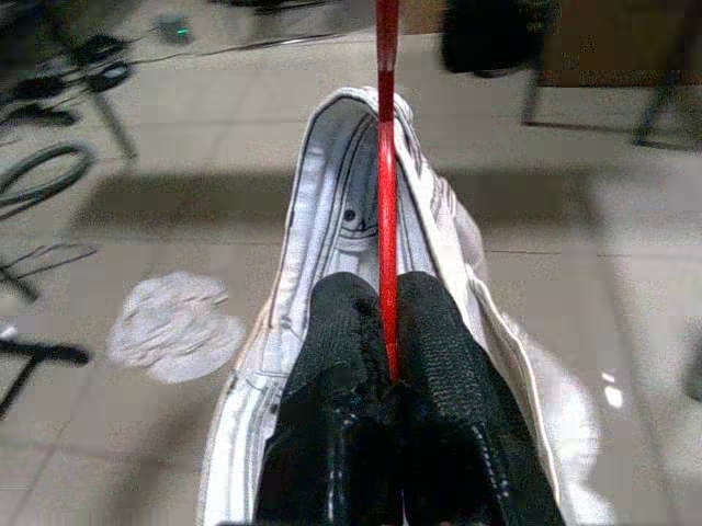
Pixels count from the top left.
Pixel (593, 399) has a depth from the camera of 31.0 inches.
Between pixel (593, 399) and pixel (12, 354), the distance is 48.1 inches.
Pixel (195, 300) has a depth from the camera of 39.1 inches.
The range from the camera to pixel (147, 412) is 34.5 inches.
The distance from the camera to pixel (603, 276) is 36.3 inches.
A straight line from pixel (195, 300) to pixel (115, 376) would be 8.8 inches long.
